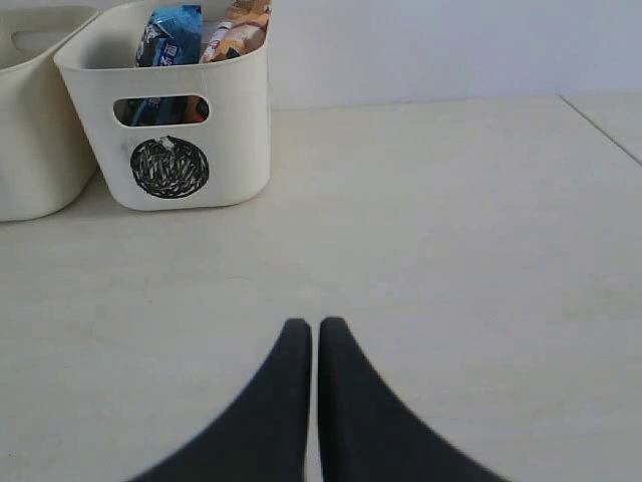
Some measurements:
Q1. In this picture, how far from the camera is point (317, 322)? I need it in millimeters. Answer in a sentence.
A1. The distance between the lens and point (317, 322) is 356 millimetres.

Q2. What's the camera depth reading for point (639, 149)? I need it in millimeters. Answer in a sentence.
A2. The z-distance from the camera to point (639, 149) is 548 millimetres.

Q3. Checking: how far is point (323, 145) from my camera right now? I need it in millimeters. Answer in a sentence.
A3. The estimated depth of point (323, 145) from the camera is 585 millimetres.

Q4. For this image, determine the depth of point (395, 204). I need it in millimeters. Answer in a sentence.
A4. The distance from the camera to point (395, 204) is 477 millimetres.

Q5. Which lies at the greater depth: point (352, 69) or point (576, 177)? Answer in a sentence.
A5. Between point (576, 177) and point (352, 69), the one that lies farther from the camera is point (352, 69).

